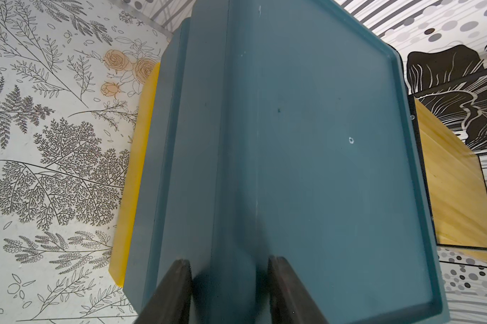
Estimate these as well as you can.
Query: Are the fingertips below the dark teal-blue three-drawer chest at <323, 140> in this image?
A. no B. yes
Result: B
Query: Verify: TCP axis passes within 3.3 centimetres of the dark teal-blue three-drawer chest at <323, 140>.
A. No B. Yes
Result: A
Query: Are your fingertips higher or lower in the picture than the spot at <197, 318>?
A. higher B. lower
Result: A
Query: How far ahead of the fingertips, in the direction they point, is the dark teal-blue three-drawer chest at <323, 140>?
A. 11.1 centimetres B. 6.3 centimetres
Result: B
